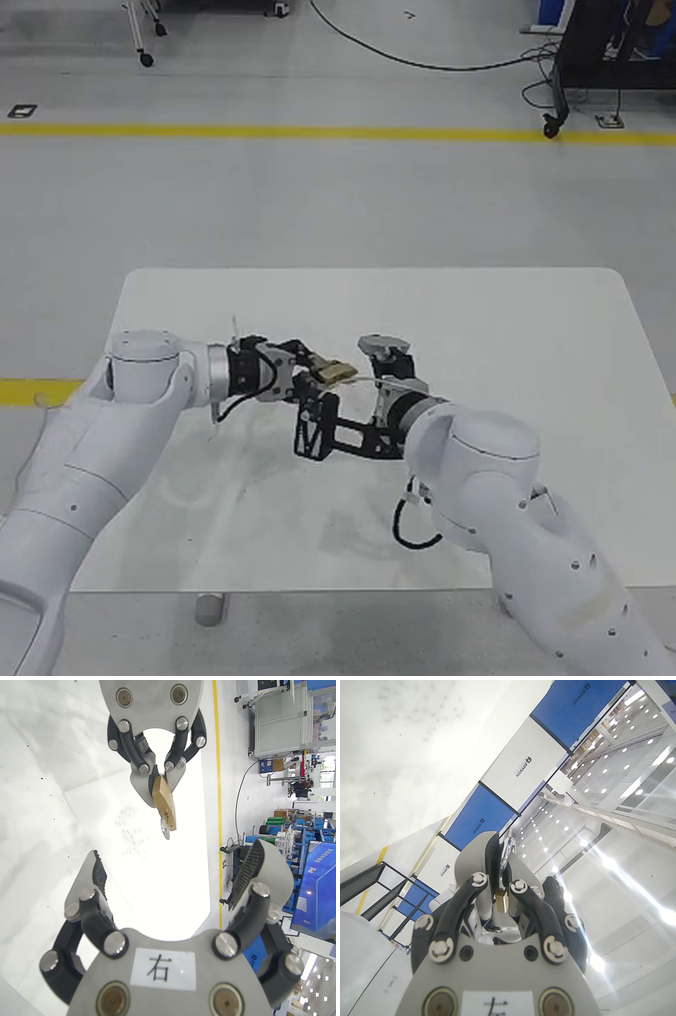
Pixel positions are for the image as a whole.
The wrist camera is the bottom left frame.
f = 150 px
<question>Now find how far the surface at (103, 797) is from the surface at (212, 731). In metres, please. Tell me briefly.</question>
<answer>The distance of the surface at (212, 731) from the surface at (103, 797) is about 2.051 metres.</answer>
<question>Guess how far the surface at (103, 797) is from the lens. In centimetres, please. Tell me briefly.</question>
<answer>The camera is separated from the surface at (103, 797) by 27.3 centimetres.</answer>
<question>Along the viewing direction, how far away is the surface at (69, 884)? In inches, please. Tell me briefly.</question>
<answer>In this image, the depth of the surface at (69, 884) is roughly 10.5 inches.</answer>
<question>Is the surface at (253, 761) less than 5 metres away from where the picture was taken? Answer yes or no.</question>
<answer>Yes</answer>
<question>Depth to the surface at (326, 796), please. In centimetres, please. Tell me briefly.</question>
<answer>Along the camera's viewing axis, the surface at (326, 796) is 532.0 centimetres out.</answer>
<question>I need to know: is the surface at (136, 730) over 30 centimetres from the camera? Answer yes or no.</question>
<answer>No</answer>
